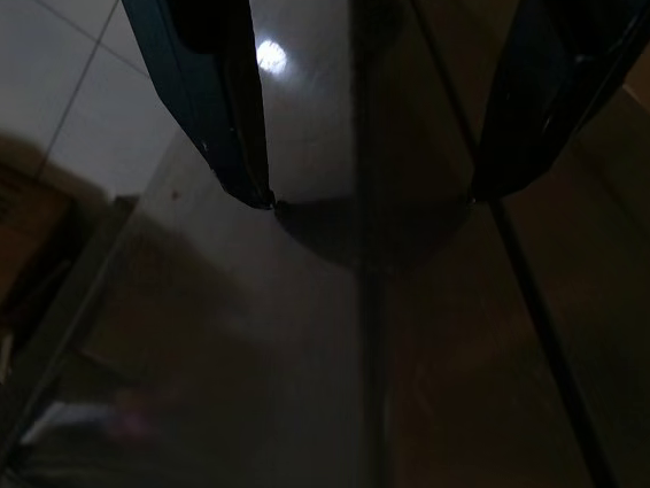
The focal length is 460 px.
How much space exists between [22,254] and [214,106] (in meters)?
0.953

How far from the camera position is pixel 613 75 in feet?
0.226

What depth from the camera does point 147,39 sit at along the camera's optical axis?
0.216 ft

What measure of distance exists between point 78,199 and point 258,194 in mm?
999

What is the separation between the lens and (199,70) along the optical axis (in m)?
0.069

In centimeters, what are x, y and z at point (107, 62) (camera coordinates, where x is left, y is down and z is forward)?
(37.3, -31.0, 79.1)

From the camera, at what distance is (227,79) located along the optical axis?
70mm

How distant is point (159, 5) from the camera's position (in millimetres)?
63

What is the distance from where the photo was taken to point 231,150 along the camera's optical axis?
82mm

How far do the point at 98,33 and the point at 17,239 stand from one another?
408 millimetres

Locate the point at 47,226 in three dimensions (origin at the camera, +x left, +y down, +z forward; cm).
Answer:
(54.4, -3.3, 89.2)

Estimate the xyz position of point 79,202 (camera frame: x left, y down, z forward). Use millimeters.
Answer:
(516, -86, 960)

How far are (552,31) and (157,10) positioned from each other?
5.9cm

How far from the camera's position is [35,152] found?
35.05 inches

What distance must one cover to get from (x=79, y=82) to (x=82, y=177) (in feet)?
0.637

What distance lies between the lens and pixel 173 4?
63mm

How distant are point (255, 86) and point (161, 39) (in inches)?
0.90

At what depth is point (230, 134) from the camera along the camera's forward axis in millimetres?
78
